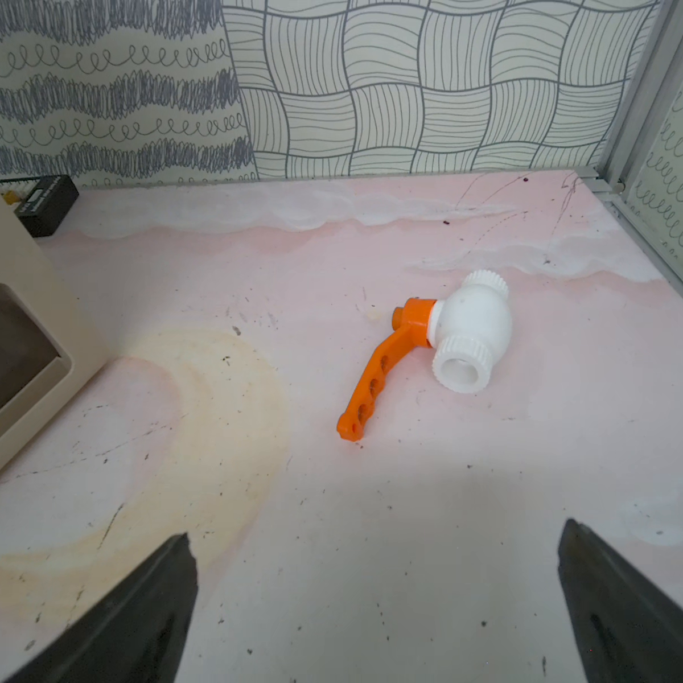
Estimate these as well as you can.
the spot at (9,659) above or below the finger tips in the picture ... Below.
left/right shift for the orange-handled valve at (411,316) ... Right 2.0 centimeters.
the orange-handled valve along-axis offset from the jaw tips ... 14.1 centimeters.
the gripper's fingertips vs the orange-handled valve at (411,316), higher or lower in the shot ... Lower.
